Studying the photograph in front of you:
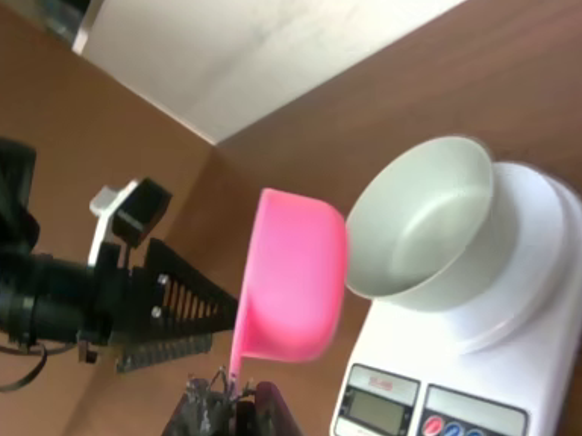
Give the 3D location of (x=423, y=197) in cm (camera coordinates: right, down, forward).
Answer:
(9.7, -1.5, 37.6)

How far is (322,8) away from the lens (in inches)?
27.45

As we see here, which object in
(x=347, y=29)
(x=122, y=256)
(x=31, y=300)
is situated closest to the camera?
(x=31, y=300)

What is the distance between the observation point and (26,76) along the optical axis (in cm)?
96.8

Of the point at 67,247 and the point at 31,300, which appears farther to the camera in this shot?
the point at 67,247

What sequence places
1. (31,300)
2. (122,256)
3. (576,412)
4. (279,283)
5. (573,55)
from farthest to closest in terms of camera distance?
1. (573,55)
2. (122,256)
3. (31,300)
4. (576,412)
5. (279,283)

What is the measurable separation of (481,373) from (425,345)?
0.134 feet

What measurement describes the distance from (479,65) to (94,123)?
801mm

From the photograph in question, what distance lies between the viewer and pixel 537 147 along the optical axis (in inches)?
15.47

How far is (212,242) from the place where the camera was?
820mm

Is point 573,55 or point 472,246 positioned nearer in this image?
point 472,246

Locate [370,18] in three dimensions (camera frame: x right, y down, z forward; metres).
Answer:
(0.106, -0.270, 0.684)

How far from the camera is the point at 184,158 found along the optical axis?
44.21 inches

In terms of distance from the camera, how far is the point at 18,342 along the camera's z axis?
295mm

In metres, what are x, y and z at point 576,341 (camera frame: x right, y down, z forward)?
(0.153, 0.067, 0.278)

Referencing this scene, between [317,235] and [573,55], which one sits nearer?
[317,235]

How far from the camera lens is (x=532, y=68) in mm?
446

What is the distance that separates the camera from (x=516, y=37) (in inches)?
19.28

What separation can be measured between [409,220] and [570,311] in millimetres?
129

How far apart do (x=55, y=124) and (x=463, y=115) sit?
2.715 ft

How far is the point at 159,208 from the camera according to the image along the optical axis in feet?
1.19

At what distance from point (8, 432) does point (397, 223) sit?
87.3 centimetres

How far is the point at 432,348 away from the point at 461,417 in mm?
44
